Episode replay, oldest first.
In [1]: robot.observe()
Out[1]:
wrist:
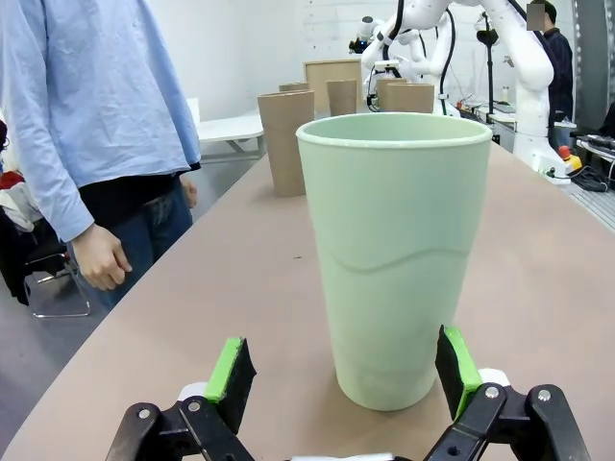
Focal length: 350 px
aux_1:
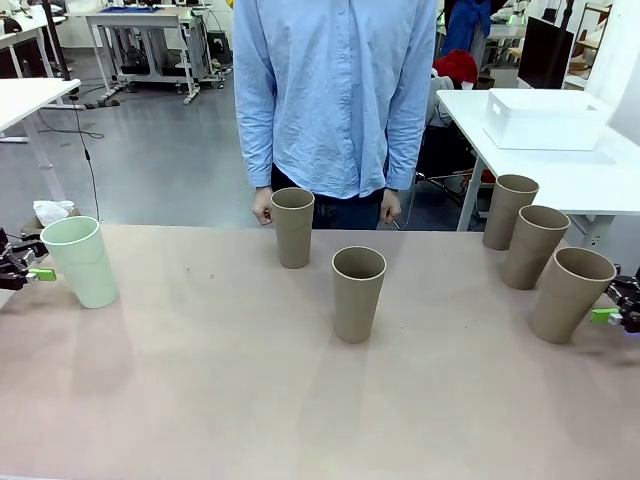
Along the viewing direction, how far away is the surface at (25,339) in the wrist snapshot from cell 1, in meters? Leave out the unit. 1.494
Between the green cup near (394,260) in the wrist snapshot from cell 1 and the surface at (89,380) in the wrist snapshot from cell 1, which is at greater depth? surface at (89,380) in the wrist snapshot from cell 1
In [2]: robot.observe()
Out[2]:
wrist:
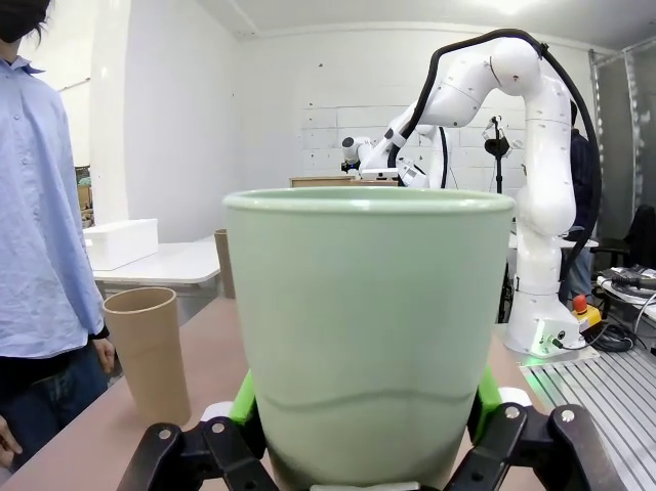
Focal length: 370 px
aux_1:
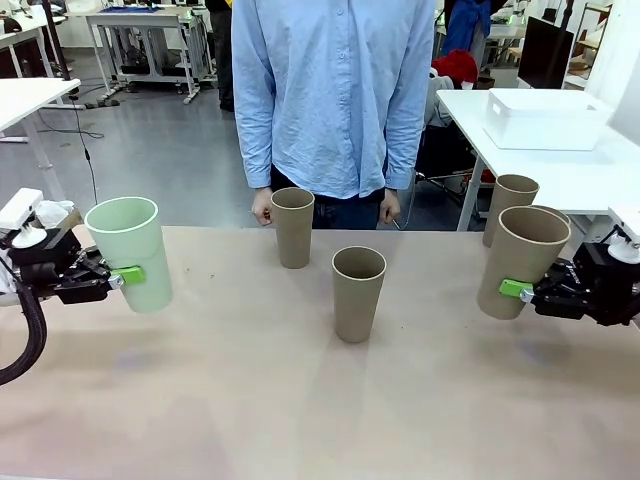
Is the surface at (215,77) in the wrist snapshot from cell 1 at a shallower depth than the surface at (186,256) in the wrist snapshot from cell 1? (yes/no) No
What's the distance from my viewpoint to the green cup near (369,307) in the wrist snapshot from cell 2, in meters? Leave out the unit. 0.070
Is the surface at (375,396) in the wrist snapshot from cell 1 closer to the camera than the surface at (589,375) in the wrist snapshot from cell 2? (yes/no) Yes
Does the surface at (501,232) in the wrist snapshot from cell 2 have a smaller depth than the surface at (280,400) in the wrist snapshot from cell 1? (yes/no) Yes
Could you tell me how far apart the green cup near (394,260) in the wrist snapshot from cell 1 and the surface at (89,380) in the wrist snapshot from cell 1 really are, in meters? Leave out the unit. 0.247
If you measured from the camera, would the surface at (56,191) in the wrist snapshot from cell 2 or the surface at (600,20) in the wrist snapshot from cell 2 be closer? surface at (56,191) in the wrist snapshot from cell 2
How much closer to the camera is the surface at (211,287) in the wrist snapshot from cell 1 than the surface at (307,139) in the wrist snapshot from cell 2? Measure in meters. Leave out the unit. 3.234
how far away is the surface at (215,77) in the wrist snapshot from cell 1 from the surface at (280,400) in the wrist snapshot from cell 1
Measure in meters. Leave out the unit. 2.817
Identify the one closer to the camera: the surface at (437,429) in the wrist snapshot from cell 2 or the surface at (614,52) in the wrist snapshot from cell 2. surface at (437,429) in the wrist snapshot from cell 2
